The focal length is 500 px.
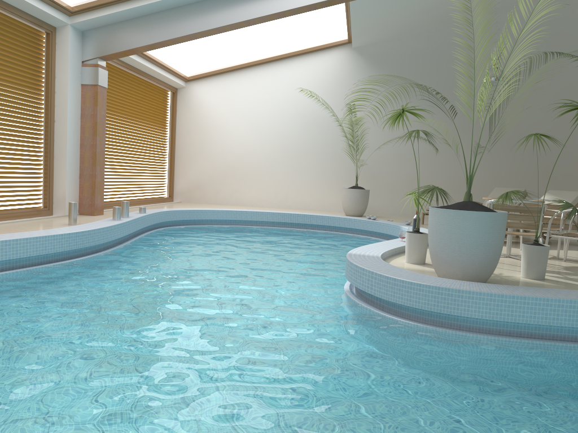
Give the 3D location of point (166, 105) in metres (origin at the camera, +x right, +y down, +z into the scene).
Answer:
(-3.24, -2.96, 13.27)

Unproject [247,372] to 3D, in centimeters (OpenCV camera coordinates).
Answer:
(-23, 87, 280)

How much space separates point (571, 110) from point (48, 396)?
492cm

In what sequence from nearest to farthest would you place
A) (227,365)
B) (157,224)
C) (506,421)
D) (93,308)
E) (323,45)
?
(506,421), (227,365), (93,308), (157,224), (323,45)

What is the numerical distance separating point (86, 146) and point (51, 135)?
0.59 metres

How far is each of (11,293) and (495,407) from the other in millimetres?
3780

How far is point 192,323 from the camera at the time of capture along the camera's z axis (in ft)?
11.9

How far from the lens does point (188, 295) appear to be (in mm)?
4451

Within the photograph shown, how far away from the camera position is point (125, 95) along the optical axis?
10.9 metres

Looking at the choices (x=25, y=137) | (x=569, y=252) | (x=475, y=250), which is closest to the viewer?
(x=475, y=250)

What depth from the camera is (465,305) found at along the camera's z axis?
374 centimetres

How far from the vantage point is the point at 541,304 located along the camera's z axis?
363cm

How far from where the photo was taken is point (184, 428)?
7.07ft

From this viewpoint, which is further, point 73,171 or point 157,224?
point 157,224

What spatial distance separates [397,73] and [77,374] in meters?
11.4

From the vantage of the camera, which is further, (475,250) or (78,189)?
(78,189)

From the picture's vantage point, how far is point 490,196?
10387mm

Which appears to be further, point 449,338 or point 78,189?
point 78,189

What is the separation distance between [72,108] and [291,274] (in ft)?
16.3

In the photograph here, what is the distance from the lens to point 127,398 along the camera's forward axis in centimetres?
240

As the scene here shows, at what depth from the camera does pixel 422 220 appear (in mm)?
10492

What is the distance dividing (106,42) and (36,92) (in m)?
1.38

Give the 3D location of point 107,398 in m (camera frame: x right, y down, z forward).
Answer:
(-0.87, 0.87, 2.39)
